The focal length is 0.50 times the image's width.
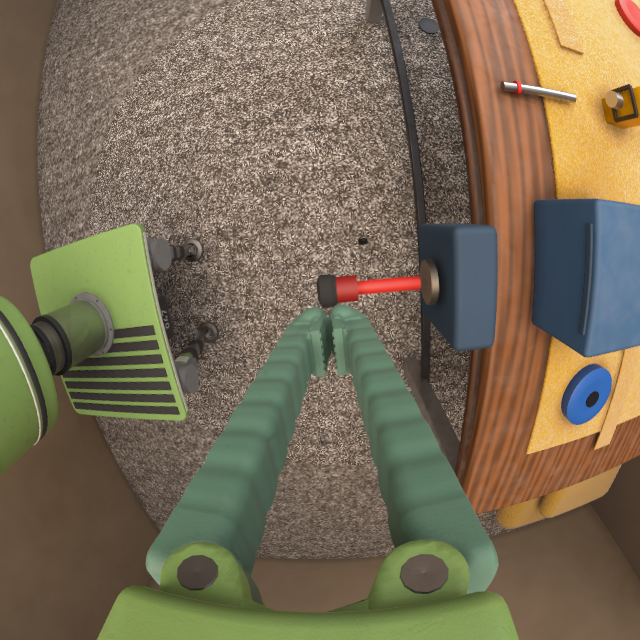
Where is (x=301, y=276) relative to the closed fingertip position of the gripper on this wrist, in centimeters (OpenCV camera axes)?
(-7.9, -18.1, 99.8)

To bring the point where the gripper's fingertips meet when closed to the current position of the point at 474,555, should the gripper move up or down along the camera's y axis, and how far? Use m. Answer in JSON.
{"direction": "down", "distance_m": 0.038}

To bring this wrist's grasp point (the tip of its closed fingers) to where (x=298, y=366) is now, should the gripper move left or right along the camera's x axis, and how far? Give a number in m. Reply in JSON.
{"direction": "left", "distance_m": 0.019}

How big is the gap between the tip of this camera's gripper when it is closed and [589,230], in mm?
332

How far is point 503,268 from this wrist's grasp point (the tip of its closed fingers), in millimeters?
342

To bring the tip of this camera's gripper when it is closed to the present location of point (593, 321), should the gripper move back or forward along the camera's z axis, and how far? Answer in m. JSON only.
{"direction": "forward", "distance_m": 0.054}

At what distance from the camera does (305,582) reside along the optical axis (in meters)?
1.634

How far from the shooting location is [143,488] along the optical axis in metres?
1.705

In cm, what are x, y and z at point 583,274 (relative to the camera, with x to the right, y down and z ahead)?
(32.6, -5.6, 29.6)

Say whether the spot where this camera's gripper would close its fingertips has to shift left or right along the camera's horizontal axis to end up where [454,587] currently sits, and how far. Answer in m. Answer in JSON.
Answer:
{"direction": "right", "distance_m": 0.017}

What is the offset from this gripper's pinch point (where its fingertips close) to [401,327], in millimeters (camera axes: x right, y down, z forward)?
(327, 20, 1039)

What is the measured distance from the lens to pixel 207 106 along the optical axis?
1.031m

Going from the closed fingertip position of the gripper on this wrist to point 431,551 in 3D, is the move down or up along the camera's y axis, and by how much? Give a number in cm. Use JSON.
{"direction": "down", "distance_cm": 3.5}

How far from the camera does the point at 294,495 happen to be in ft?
5.255

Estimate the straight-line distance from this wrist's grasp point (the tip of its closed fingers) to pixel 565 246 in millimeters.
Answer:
348

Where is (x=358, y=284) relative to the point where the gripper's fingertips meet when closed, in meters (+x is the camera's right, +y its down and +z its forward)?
(0.035, -0.050, 0.116)

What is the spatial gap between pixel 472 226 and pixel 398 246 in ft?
3.069

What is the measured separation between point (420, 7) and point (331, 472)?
89.45 inches

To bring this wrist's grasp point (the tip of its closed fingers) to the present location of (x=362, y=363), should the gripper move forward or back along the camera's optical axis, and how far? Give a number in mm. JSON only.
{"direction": "back", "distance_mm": 85}

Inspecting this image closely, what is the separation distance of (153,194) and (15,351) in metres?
0.979
